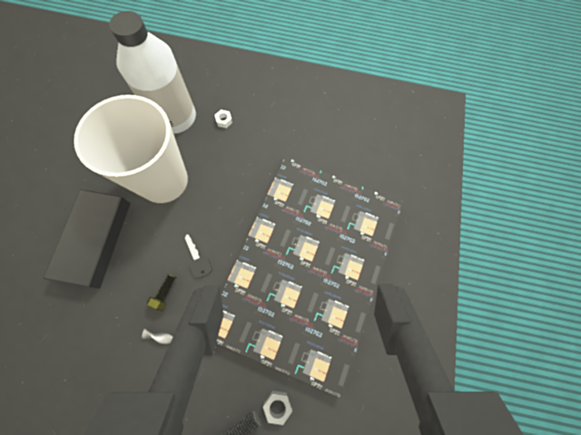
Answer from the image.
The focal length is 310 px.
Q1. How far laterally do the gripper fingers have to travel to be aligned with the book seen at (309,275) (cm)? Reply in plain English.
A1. 1.5 centimetres to the right to line up with the book seen at (309,275).

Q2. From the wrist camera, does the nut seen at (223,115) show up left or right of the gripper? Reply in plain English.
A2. I'd say left.

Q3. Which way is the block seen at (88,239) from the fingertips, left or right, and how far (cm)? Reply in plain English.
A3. That's 22.9 centimetres to the left.

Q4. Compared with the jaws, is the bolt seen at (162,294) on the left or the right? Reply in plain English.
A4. It's left for the bolt seen at (162,294).

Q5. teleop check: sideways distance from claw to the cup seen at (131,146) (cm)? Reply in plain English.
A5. I'd say 19.0 centimetres to the left.

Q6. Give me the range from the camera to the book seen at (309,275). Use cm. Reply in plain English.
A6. Estimated at 34.4 centimetres.

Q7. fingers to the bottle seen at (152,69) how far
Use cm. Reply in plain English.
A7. That's about 28.8 centimetres.

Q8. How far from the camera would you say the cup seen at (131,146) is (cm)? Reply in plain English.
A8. The camera is 35.1 centimetres from the cup seen at (131,146).

